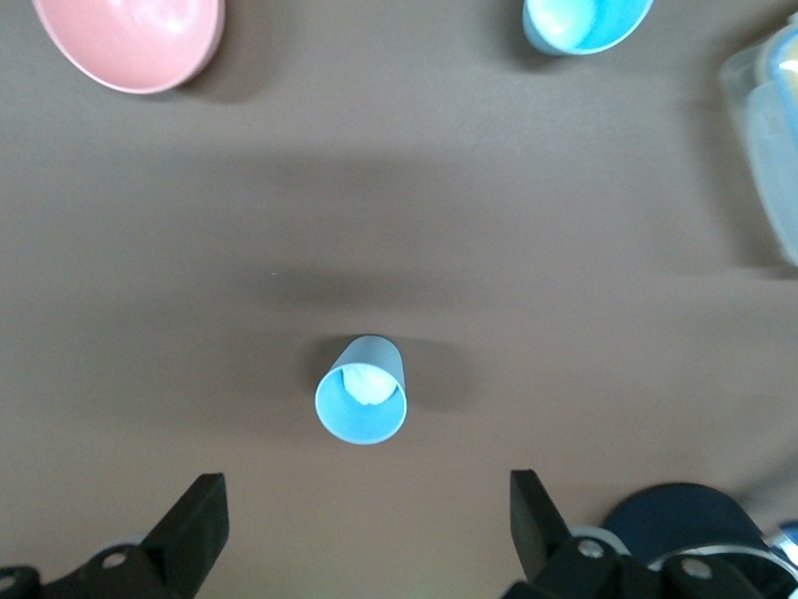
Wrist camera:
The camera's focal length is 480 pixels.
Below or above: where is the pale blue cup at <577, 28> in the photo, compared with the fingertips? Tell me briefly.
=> In the photo, the pale blue cup at <577, 28> is above the fingertips.
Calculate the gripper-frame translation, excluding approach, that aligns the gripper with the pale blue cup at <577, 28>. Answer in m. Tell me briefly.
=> 0.143 m right and 0.239 m up, roughly.
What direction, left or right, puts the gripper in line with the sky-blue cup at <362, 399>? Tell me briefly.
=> The answer is left.
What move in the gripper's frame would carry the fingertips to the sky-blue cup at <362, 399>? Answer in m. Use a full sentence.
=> It's 0.024 m left, 0.066 m down and 0.284 m forward in the gripper's frame.
